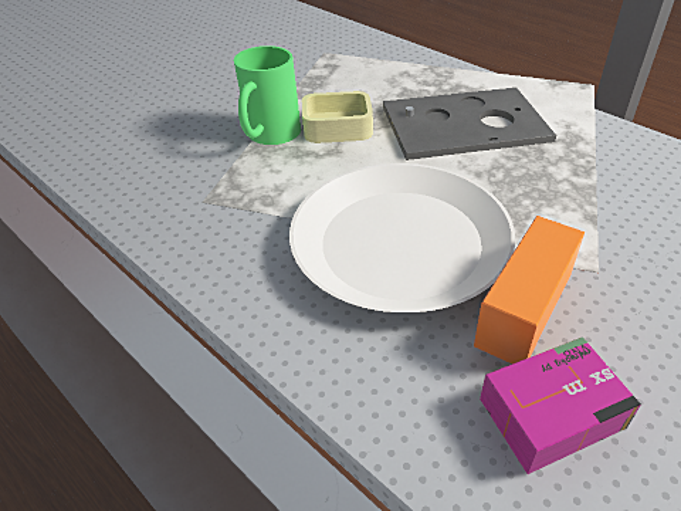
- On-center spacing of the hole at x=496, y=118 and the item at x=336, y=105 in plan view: 211 mm
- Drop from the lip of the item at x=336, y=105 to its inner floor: 25 mm
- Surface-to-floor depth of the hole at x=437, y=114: 5 mm
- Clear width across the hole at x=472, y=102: 34 mm
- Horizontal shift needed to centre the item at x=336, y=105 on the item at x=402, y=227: 243 mm
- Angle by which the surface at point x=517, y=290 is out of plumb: 90°
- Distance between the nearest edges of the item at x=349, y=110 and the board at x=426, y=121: 23 mm
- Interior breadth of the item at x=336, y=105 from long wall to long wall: 59 mm
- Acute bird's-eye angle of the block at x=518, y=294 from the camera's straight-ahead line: 37°
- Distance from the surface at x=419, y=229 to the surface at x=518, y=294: 165 mm
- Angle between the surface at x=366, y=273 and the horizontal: 0°
